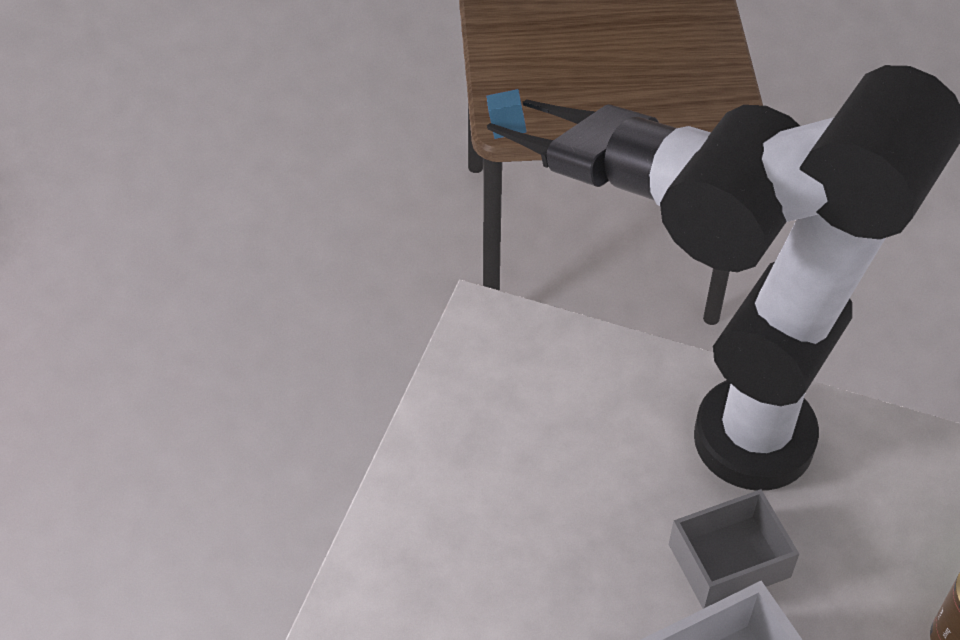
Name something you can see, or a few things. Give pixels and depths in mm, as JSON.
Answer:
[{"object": "tray", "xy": [732, 547], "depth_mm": 1538}]

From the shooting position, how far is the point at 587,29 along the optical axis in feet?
7.685

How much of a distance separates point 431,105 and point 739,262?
169.3 cm

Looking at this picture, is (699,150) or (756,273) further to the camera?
(756,273)

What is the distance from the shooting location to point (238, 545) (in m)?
2.308

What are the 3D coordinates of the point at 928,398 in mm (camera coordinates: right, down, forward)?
(741, 130, 2477)

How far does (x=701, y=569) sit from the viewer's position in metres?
1.471

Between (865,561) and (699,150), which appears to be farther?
(865,561)

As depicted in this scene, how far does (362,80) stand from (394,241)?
16.51 inches

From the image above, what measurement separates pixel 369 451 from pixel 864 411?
98.0cm

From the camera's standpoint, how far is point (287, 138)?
283.5cm

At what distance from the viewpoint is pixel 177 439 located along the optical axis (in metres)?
2.425

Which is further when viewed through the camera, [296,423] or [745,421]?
[296,423]

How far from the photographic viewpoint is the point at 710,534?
1.547 m

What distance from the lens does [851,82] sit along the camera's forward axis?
9.617 ft

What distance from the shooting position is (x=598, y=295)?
8.554ft

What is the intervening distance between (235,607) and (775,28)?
1.603 metres

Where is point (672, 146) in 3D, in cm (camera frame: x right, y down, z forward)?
(16.6, -15.0, 129.4)
